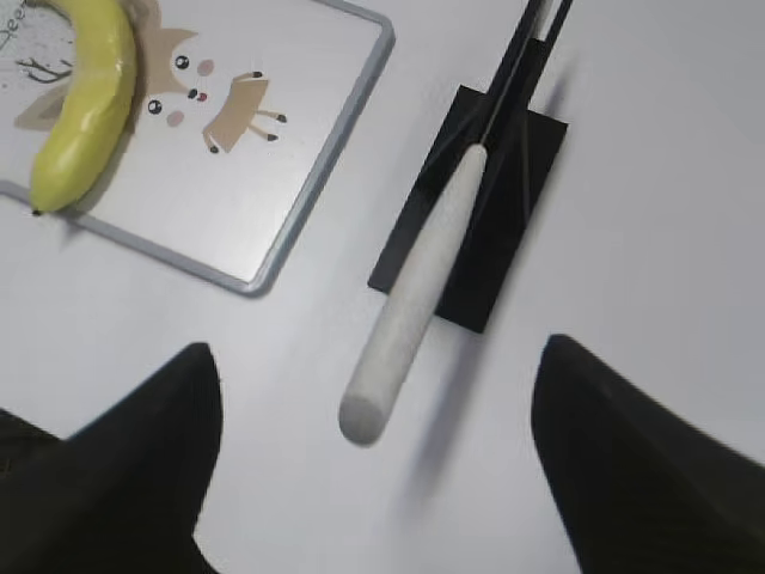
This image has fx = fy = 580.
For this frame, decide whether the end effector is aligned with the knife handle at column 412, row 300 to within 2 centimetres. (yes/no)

No.

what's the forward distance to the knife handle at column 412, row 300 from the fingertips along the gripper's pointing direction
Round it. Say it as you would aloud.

Nine centimetres.

